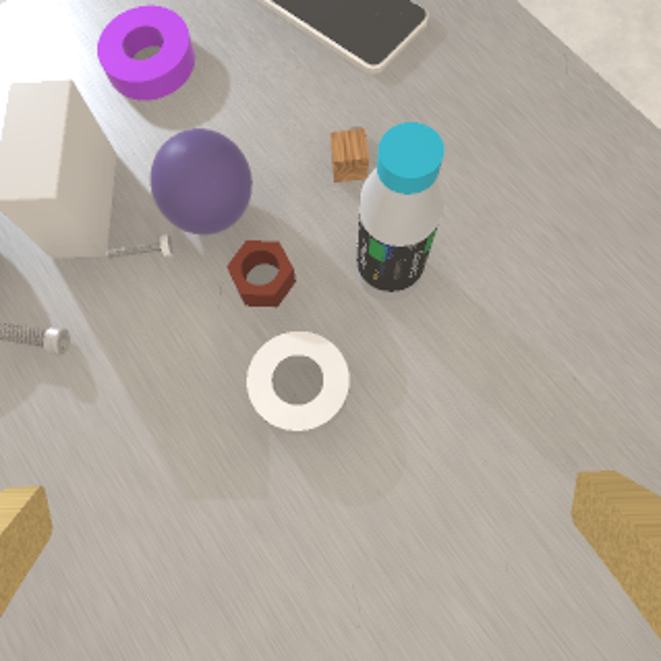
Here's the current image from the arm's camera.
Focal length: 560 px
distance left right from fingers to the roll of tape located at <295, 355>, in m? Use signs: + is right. -0.002
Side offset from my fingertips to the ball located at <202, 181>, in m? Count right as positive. -0.059
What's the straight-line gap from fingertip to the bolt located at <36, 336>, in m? 0.317
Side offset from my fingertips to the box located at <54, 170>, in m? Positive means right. -0.145
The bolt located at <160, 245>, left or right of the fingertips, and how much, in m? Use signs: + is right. -0.095
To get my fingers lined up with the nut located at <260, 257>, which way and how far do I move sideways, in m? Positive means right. -0.026
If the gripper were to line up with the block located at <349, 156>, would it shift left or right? right
